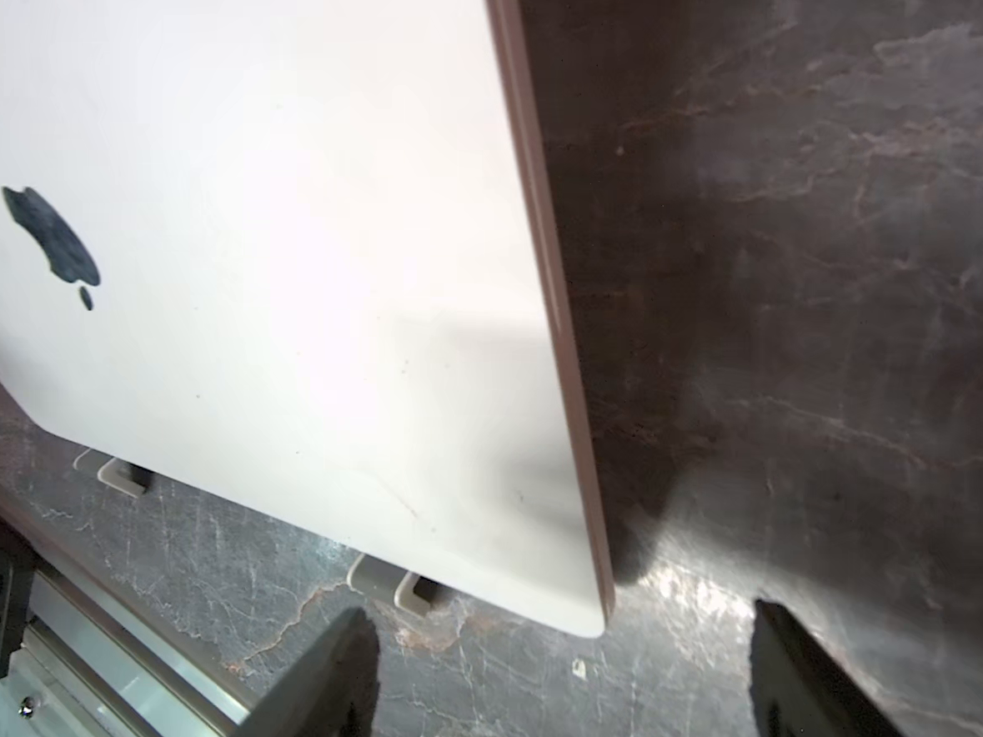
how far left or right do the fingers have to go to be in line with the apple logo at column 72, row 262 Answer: Left: 15.3 cm
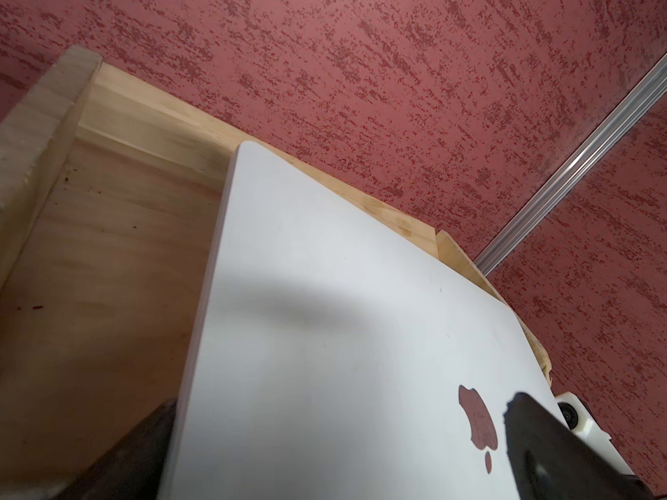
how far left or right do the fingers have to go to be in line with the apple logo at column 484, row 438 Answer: Right: 7.0 cm
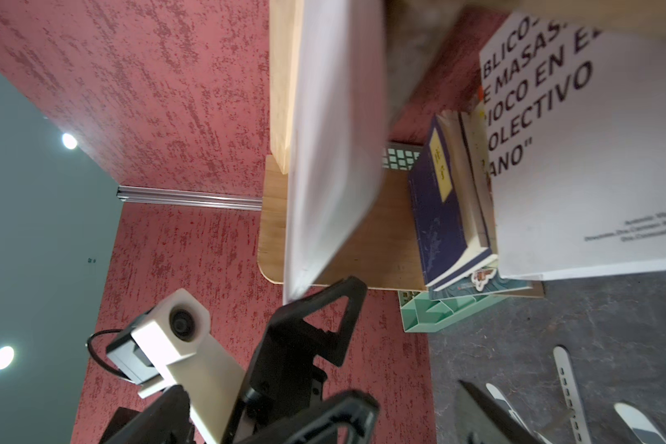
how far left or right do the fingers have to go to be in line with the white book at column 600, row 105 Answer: Right: 17.7 cm
